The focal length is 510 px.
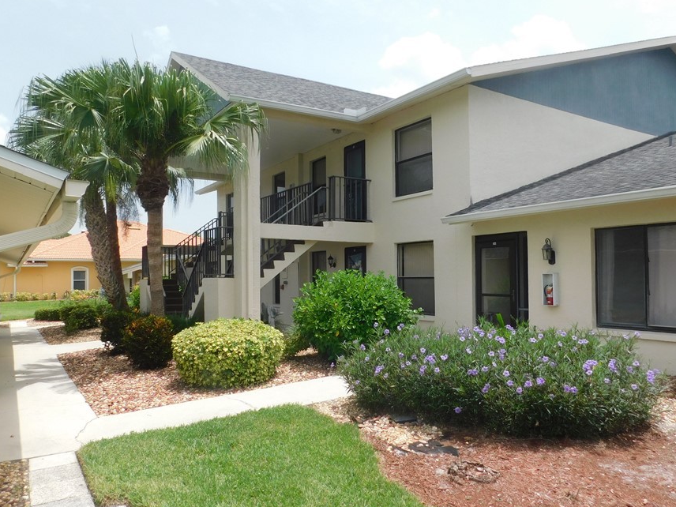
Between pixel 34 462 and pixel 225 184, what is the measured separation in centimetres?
1448

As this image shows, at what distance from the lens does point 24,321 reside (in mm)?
23096

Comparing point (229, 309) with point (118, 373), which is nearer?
point (118, 373)

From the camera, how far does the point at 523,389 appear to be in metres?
5.16

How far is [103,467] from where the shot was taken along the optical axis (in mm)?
4840

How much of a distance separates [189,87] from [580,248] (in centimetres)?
810

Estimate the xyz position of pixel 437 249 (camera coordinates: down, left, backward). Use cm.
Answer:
(-10, -226, -1173)

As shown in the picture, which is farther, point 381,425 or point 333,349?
point 333,349

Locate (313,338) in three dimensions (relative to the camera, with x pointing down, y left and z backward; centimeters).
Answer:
(164, 46, -987)

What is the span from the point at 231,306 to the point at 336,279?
3230 millimetres

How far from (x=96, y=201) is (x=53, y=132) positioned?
3.68m

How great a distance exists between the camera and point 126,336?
392 inches

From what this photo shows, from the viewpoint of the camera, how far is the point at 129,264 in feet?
117

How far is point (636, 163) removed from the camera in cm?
1062

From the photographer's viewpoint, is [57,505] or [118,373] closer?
[57,505]

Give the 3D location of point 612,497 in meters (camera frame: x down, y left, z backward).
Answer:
(1.90, -2.14, -3.98)

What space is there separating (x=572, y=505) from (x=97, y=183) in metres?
11.9

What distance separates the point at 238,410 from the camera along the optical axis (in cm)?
698

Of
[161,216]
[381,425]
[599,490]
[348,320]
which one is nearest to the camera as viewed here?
[599,490]

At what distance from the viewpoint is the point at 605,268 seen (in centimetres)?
911

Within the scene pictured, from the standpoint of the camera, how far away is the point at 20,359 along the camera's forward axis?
468 inches

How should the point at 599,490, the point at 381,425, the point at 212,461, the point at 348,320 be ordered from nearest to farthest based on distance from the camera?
the point at 599,490, the point at 212,461, the point at 381,425, the point at 348,320

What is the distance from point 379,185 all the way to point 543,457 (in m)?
9.41
